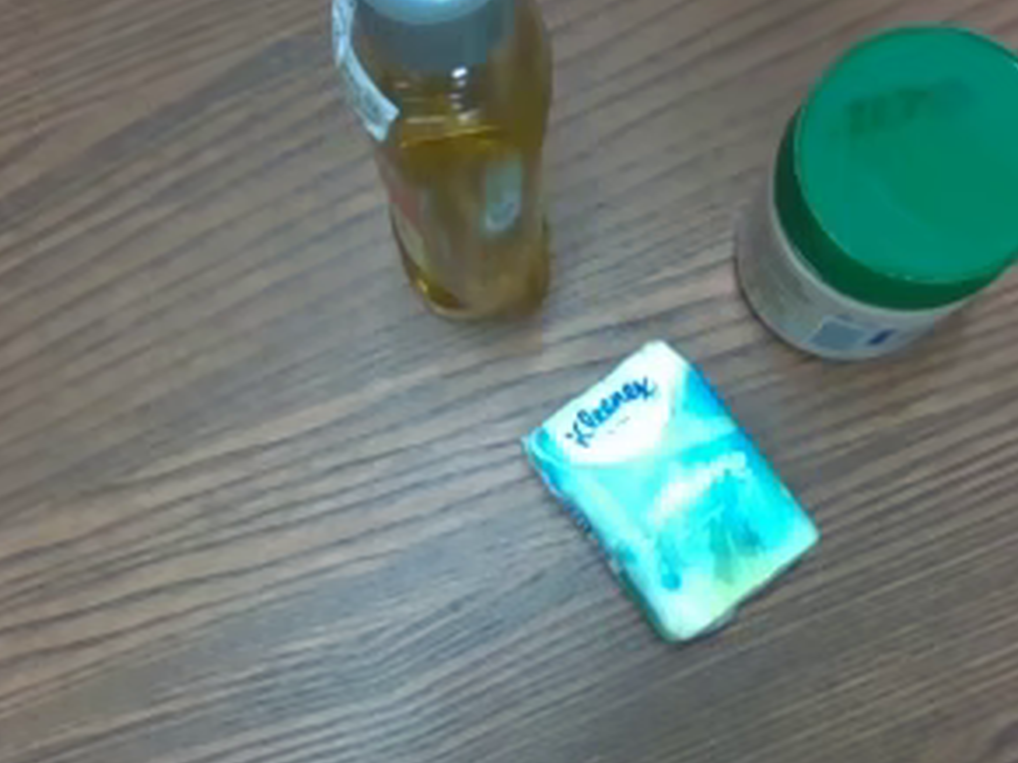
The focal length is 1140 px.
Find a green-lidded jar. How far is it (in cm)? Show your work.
Position in the image: (911, 197)
Edge pixels: (805, 103), (988, 286)
Size in the image = sqrt((988 - 805)^2 + (286 - 103)^2) = 259 px
Actual size: about 6.2 cm
Depth = focal length * actual size / size in the image = 1140 * 6.2 / 259 = 27.3 cm
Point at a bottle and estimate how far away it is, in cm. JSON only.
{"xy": [435, 19], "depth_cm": 20.3}
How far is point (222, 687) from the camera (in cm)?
34.9
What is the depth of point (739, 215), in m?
0.357
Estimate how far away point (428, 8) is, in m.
0.201
